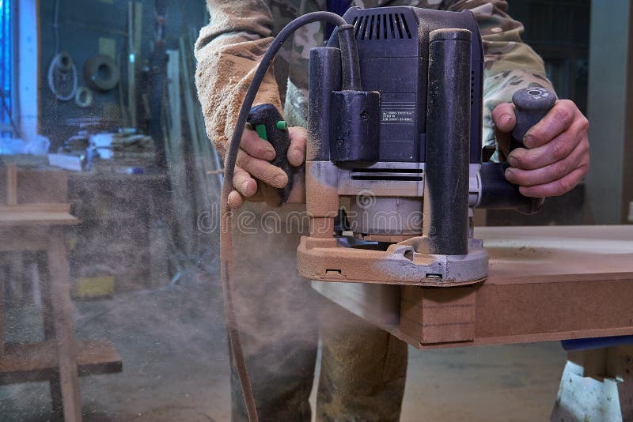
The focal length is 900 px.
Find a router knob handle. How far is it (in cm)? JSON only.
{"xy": [529, 111], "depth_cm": 99.9}
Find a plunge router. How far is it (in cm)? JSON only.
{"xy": [403, 152], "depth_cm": 93.9}
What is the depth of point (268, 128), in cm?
97.4
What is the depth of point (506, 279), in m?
0.974
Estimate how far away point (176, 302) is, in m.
1.376
